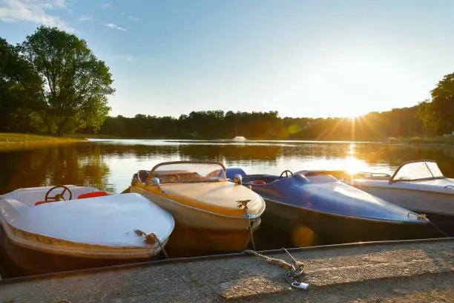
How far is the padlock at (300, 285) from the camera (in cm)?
378.5
